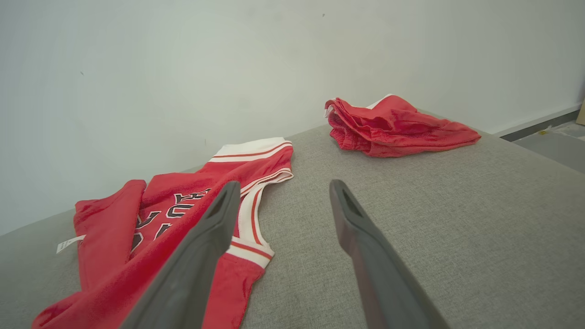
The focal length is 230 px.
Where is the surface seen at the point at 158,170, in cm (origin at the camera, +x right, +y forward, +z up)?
(-38.1, 61.9, 2.5)

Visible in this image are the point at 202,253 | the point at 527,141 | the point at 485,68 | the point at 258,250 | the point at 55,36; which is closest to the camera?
the point at 202,253

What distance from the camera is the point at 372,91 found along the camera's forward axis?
24.05 inches

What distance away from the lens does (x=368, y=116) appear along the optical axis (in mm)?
295

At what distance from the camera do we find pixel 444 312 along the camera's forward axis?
147 mm

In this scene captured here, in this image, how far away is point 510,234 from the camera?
6.91 inches

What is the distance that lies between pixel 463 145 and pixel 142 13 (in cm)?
65.2

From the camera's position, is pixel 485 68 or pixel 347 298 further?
pixel 485 68

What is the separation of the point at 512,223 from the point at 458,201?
44 millimetres

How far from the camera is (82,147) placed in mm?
560

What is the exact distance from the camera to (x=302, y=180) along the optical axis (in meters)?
0.30

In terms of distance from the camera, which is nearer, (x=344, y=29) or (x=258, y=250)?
(x=258, y=250)

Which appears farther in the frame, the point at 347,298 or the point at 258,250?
the point at 258,250

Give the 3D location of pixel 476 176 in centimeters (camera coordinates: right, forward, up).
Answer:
(19.7, 23.6, 0.3)

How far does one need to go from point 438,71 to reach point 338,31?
308 mm

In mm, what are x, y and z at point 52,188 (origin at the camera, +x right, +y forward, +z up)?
(-682, 595, -26)

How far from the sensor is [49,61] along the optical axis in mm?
468

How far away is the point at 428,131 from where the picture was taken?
0.944ft

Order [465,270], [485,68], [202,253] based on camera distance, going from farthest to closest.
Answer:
[485,68] → [465,270] → [202,253]

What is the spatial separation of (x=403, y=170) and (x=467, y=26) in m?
0.59

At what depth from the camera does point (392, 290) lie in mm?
61

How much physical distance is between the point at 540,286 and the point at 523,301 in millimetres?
19

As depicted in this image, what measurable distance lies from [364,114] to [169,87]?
47.5 centimetres
